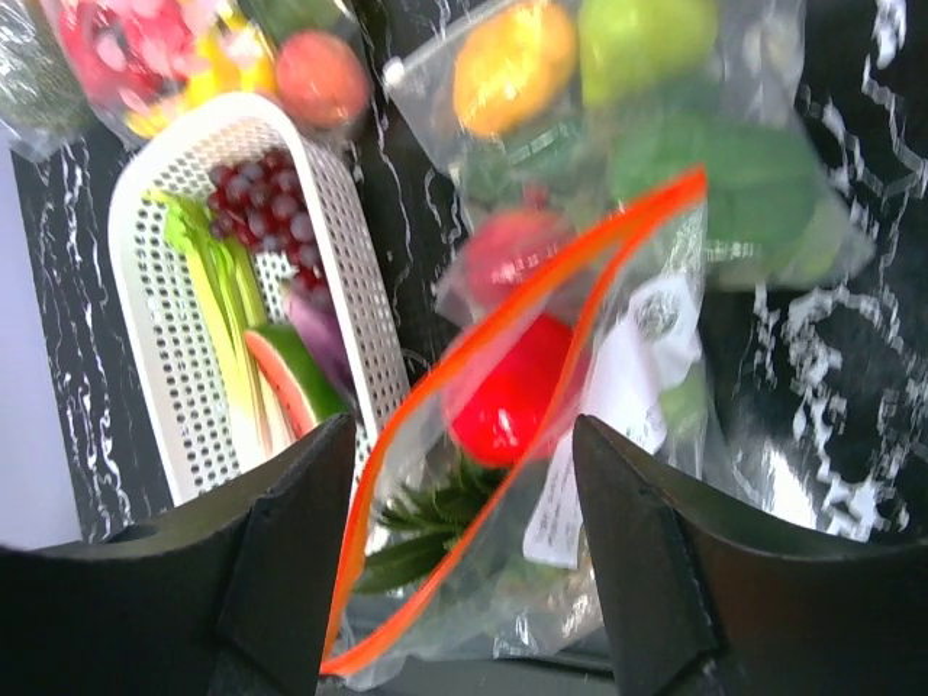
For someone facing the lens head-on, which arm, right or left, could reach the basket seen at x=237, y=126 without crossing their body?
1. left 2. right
2. right
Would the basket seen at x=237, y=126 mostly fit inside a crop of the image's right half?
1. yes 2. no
2. no
